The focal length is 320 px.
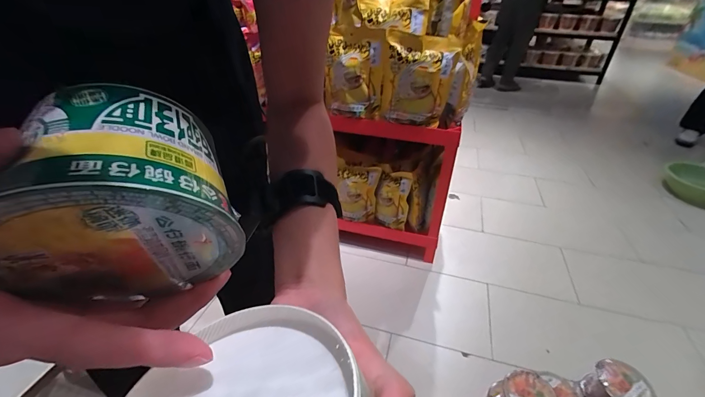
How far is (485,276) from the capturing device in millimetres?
1334

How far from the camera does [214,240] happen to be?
0.477 ft

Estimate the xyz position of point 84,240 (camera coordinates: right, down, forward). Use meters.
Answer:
(-0.100, 0.016, 0.121)

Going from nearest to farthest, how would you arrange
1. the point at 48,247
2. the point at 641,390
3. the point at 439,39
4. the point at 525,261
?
the point at 48,247
the point at 641,390
the point at 439,39
the point at 525,261

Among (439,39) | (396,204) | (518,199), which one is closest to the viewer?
(439,39)

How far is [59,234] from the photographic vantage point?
11.4cm

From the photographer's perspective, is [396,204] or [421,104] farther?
[396,204]

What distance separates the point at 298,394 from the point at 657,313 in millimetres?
1469

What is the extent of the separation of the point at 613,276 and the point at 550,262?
220 millimetres

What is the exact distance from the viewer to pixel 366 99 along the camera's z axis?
3.321 feet

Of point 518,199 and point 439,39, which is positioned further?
point 518,199

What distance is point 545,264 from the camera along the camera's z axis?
1324 mm

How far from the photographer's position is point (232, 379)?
0.12 meters

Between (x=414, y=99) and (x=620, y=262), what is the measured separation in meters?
1.16

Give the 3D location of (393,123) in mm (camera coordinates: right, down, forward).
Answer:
(134, -244, 1060)

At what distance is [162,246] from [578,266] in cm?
154.2

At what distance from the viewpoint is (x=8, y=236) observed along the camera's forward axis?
108mm

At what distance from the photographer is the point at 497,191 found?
193.9cm

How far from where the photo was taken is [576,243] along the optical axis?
1559 millimetres

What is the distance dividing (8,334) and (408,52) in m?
0.94

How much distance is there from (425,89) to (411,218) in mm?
487

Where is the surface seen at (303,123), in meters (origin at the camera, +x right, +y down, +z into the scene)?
(-0.045, -0.069, 0.300)

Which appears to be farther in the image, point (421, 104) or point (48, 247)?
point (421, 104)
